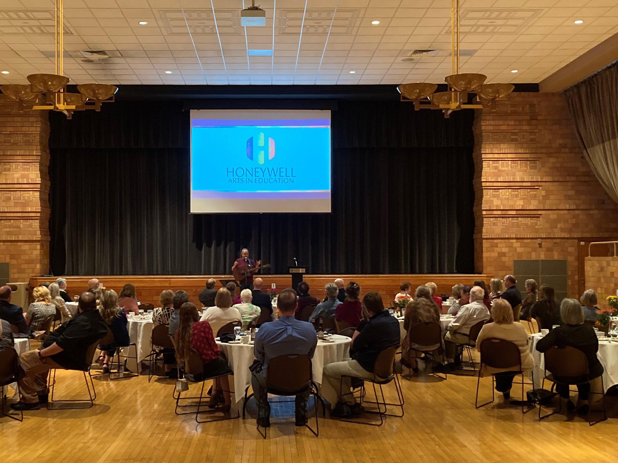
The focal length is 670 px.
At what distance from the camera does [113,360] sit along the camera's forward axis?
9924 millimetres

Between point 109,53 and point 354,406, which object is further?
point 109,53

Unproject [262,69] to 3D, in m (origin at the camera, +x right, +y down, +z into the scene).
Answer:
(-1.02, -3.51, 14.56)

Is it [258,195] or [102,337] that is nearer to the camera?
[102,337]

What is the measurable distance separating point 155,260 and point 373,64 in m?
7.36

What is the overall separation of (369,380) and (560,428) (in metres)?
1.79

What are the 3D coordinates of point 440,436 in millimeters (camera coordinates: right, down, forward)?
(1159, 1820, 5972)

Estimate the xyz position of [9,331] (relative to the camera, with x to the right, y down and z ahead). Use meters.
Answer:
(-2.92, 0.98, 6.37)

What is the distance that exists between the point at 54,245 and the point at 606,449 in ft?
47.3

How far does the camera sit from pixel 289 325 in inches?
231

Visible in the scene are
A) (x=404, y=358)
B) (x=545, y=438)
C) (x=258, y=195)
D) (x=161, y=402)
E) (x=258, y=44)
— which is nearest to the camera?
(x=545, y=438)

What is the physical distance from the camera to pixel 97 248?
1687 cm

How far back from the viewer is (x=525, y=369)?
266 inches

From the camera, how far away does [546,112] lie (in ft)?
52.8

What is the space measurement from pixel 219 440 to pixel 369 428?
141 centimetres

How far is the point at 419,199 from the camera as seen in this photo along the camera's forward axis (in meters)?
17.5

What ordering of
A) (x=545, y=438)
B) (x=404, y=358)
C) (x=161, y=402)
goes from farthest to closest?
(x=404, y=358), (x=161, y=402), (x=545, y=438)

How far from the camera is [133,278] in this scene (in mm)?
15538

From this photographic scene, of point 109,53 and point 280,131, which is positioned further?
point 280,131

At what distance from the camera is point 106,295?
807 centimetres

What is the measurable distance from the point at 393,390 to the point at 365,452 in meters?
2.59

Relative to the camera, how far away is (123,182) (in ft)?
55.9

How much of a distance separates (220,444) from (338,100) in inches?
475
